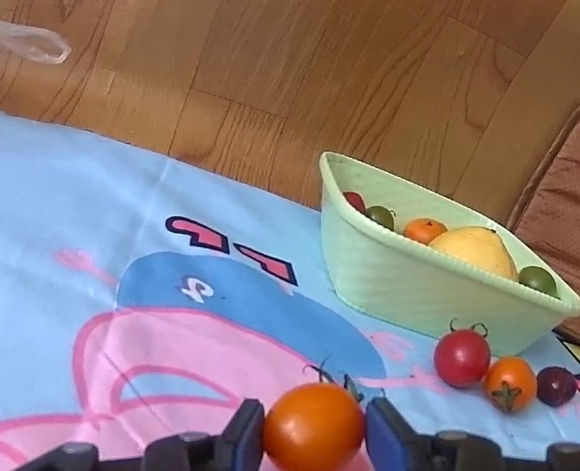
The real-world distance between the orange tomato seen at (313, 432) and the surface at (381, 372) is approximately 11.8 centimetres.
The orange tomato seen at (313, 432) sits 13.3 centimetres from the camera.
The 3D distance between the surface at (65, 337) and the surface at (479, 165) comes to 42.3 centimetres.
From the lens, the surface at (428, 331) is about 29.7 centimetres away.
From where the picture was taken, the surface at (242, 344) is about 22.3 centimetres away.
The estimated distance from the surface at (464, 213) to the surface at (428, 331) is 16.9 centimetres.
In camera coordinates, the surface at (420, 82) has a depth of 45.2 centimetres.
